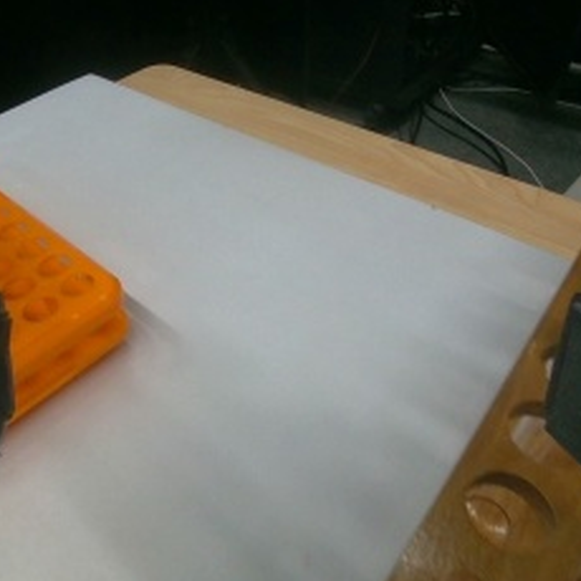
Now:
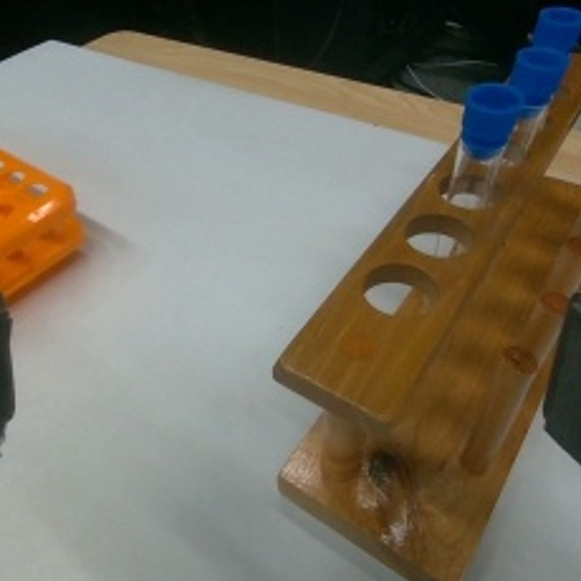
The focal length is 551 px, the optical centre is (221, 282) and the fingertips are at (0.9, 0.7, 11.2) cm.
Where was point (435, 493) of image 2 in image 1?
out of view
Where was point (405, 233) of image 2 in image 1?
[508, 421]
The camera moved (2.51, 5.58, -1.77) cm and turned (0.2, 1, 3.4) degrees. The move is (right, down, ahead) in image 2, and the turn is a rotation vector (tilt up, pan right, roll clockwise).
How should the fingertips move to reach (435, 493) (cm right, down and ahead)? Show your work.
Same point in image 1: out of view, so can't triangulate
Depth ≈ 19.2 cm
Right of the camera = (x − centre x) × depth ÷ focal length = (435 − 221) × 19.2 ÷ 551 = 7.5 cm
Down from the camera = (y − centre y) × depth ÷ focal length = (493 − 282) × 19.2 ÷ 551 = 7.4 cm
From the fingertips = (right, down, depth) − fingertips = (7.5, 7.4, 19.2) − (0.9, 0.7, 11.2) = (6.6, 6.7, 8.0) cm
Would the fingertips close on that exact spot? no
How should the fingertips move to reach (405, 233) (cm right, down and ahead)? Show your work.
Same point in image 1: (508, 421)
Lens distortion: small
With the camera's turn undone = (508, 421) rotated by (-0.2, -1, -3.4) degrees = (504, 405)
Shift in y = 405 − 233 = 172 px
Pixels from centre = 405 − 282 = 123 px
Depth = (focal length × move down − pixels from centre × move ahead) ÷ shift = (551 × 5.58 − 123 × (-1.77)) ÷ 172 = (3074.58 − (-217.71)) ÷ 172 = 3292.29 ÷ 172 = 19.1 cm
Right of the camera = (x − centre x) × depth ÷ focal length = (405 − 221) × 19.1 ÷ 551 = 6.4 cm
Down from the camera = (y − centre y) × depth ÷ focal length = (233 − 282) × 19.1 ÷ 551 = -1.7 cm
From the fingertips = (right, down, depth) − fingertips = (6.4, -1.7, 19.1) − (0.9, 0.7, 11.2) = (5.5, -2.4, 7.9) cm
Would the fingertips close on that exact spot? no
